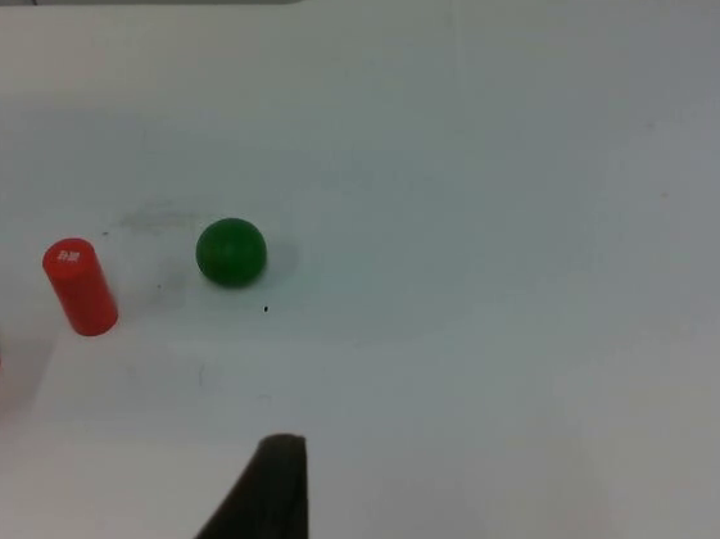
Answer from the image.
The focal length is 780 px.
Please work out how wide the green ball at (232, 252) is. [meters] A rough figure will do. That'd be about 0.04m.
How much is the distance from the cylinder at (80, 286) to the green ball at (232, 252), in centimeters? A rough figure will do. That's roughly 9cm.
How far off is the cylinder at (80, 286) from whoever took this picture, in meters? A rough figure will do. Roughly 0.44m from the viewpoint.
